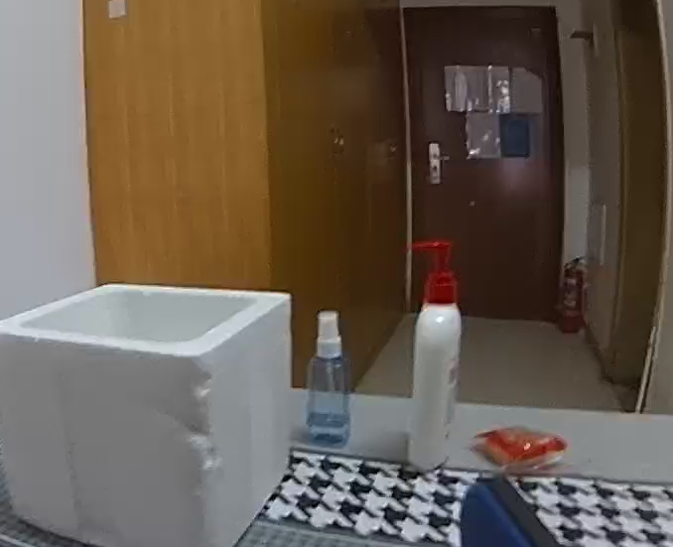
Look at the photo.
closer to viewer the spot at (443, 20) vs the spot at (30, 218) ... spot at (30, 218)
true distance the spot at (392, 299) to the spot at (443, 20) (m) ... 1.86
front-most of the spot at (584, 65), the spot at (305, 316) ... spot at (305, 316)
